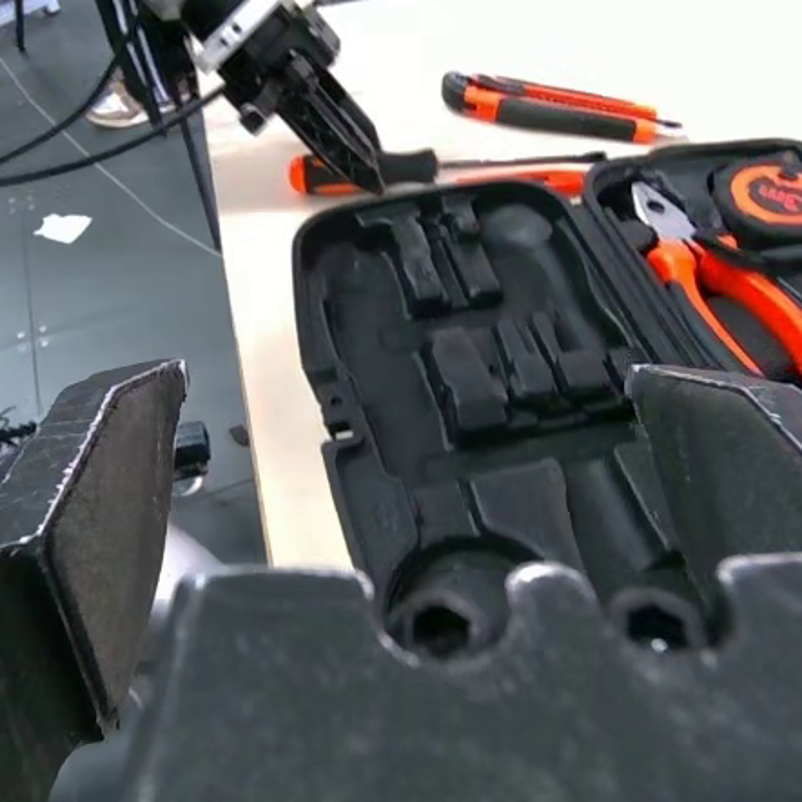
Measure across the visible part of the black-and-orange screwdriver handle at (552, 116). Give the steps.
True span ≈ 13.2 cm
Edge pixels: (442, 89), (652, 141)
Apparent span = √((652 - 442)² + (141 - 89)²) = 216 px
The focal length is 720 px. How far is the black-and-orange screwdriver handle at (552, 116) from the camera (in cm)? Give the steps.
Distance = focal length · true span / apparent span = 720 · 13.2 / 216 = 44.0 cm
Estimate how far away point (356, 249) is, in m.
0.361
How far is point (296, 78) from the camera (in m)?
0.348
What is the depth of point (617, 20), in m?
0.517
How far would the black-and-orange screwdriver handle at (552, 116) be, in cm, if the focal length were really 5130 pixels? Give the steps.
Distance = focal length · true span / apparent span = 5130 · 13.2 / 216 = 313.5 cm
